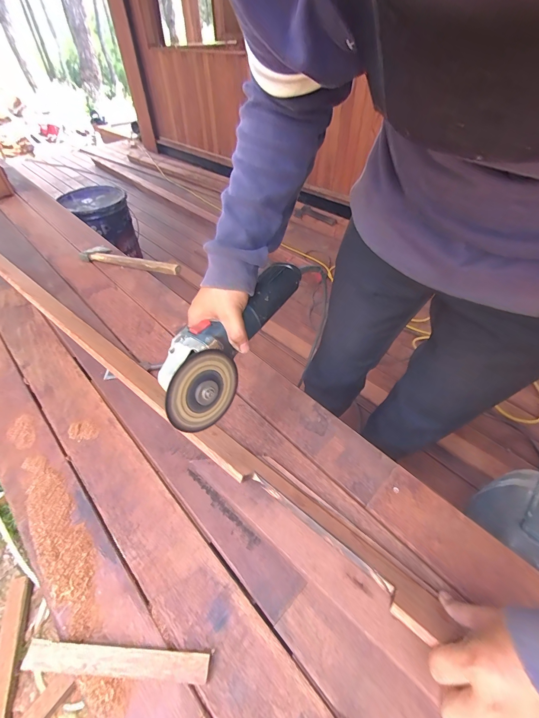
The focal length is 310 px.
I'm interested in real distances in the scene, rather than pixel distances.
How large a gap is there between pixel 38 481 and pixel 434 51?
651 mm

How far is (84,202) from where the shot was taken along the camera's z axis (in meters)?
1.367

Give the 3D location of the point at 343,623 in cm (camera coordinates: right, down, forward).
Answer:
(8.6, 30.9, 36.2)

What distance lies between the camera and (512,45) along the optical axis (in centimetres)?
14.5

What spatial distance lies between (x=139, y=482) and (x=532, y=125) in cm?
55.6

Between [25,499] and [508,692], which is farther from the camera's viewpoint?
[25,499]

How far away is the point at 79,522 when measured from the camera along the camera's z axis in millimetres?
440

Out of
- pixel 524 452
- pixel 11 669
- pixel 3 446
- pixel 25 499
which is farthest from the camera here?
pixel 11 669

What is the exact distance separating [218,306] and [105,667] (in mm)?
418

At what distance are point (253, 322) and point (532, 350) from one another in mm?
380

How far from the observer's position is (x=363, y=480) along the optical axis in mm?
469

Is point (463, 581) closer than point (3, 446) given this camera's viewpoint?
Yes

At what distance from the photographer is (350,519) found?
16.98 inches

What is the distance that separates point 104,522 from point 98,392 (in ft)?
0.812

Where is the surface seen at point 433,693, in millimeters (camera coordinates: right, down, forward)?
(165, 337, 312)

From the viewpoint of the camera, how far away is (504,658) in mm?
253

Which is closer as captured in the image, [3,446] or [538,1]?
[538,1]

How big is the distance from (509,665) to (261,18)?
1.695ft

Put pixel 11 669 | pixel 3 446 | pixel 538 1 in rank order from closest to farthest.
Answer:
pixel 538 1
pixel 3 446
pixel 11 669

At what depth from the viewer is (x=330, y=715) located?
1.030ft

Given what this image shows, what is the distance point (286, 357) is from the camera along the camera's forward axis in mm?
1121

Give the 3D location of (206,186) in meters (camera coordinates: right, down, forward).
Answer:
(-0.515, -1.413, 2.533)

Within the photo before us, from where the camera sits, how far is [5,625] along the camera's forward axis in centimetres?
135.4
